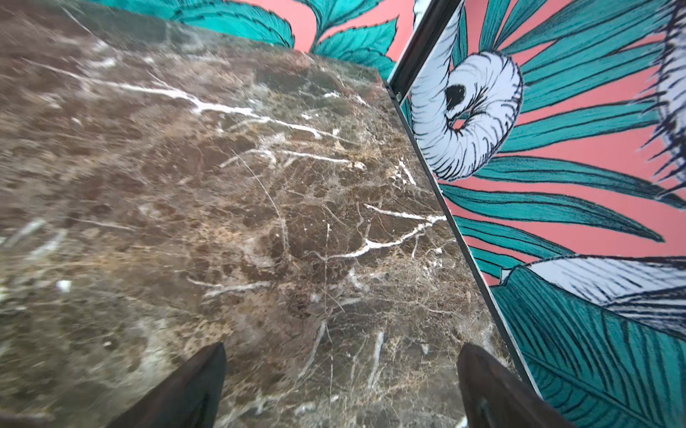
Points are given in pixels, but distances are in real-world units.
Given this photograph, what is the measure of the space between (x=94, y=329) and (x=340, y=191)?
221mm

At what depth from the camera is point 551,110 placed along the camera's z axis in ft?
0.883

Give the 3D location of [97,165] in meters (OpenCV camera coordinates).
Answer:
(-0.200, -0.044, 0.199)

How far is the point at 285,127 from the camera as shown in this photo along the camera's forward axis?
0.292 meters

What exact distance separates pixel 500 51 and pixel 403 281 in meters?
0.314

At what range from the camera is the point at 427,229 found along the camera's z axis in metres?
0.293

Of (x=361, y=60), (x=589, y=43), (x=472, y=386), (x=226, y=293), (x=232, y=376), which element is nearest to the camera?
(x=472, y=386)

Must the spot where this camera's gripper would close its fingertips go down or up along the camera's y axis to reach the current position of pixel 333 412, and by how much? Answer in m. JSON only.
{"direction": "down", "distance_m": 0.079}

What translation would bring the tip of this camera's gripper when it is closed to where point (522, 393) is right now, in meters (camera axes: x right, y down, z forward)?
(0.049, -0.009, -0.032)

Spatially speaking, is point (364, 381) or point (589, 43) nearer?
point (364, 381)

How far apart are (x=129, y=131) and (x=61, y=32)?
140 millimetres

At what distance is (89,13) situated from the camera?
272 mm

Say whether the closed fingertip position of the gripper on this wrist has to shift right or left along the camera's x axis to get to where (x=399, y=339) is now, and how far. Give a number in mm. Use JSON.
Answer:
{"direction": "right", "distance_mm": 55}

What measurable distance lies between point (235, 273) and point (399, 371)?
0.516 feet

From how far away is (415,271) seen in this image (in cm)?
25.8

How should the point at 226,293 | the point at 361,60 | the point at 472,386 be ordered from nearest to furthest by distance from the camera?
the point at 472,386 < the point at 226,293 < the point at 361,60

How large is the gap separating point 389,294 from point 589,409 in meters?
0.246

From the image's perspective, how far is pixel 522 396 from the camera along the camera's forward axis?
0.062m

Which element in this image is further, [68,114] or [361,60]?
[361,60]

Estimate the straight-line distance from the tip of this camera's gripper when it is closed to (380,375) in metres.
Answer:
0.128

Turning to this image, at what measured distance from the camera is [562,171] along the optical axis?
262 mm

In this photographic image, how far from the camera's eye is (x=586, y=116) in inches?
9.57

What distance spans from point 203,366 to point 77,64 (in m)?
0.323

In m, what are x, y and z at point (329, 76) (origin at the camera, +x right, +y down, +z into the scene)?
(-0.016, -0.212, 0.375)

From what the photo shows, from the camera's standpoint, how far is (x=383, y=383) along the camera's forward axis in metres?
0.196

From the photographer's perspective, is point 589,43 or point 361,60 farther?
point 361,60

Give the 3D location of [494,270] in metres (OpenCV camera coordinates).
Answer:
(0.217, 0.065, 0.339)
